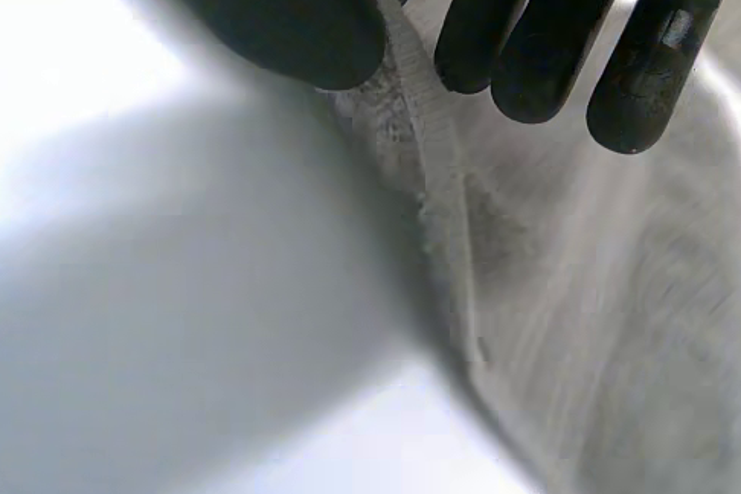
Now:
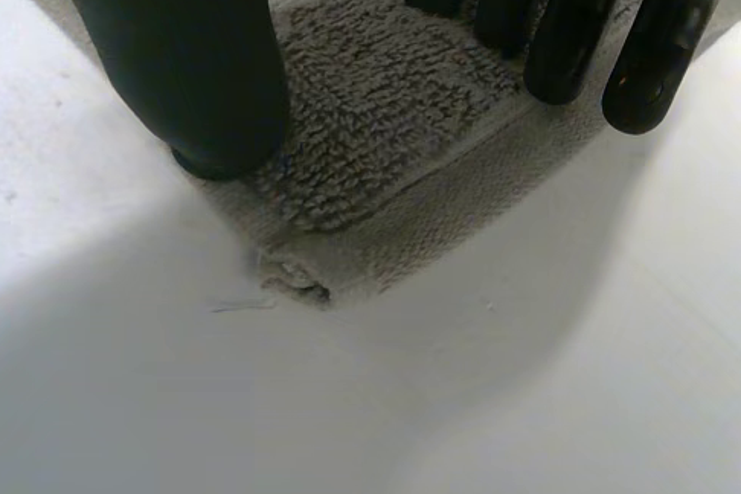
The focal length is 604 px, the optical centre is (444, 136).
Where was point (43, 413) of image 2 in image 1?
out of view
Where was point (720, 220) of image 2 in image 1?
out of view
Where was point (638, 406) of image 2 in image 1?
out of view
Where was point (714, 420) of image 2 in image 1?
out of view
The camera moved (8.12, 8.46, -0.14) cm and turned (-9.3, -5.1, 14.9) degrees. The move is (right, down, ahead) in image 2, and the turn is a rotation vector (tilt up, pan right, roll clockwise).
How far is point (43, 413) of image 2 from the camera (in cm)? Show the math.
Same point in image 1: out of view, so can't triangulate
Depth ≈ 7.8 cm
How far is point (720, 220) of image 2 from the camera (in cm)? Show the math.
Same point in image 1: out of view, so can't triangulate
Depth ≈ 14.3 cm
